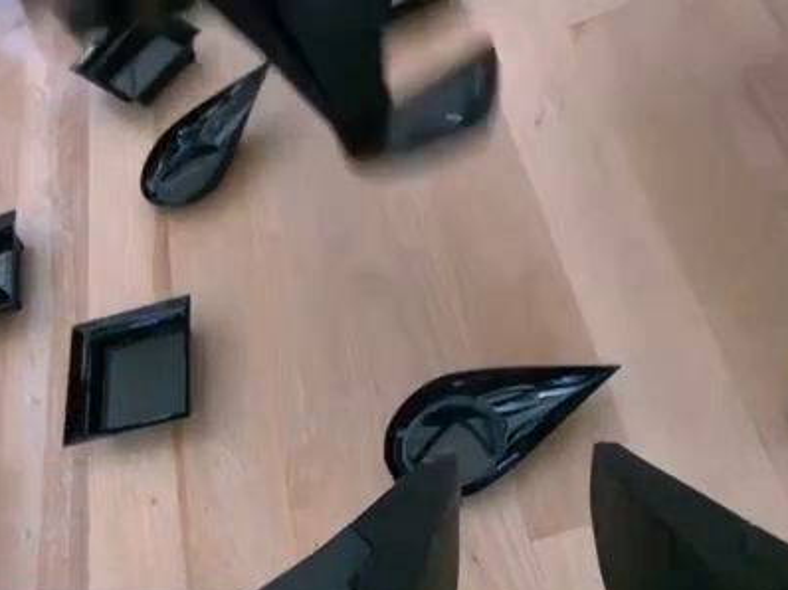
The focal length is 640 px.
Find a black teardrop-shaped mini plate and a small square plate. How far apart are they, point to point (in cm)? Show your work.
Black teardrop-shaped mini plate: at (193, 151), depth ≈ 33.7 cm
Small square plate: at (131, 347), depth ≈ 30.5 cm
Difference across the image ≈ 10.6 cm
Depth difference = 33.7 - 30.5 = 3.2 cm
Total distance = √(difference across the image² + depth difference²) = √(10.6² + 3.2²) = 11.1 cm
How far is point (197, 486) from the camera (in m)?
0.275
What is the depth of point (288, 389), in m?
0.285
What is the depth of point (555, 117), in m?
0.315
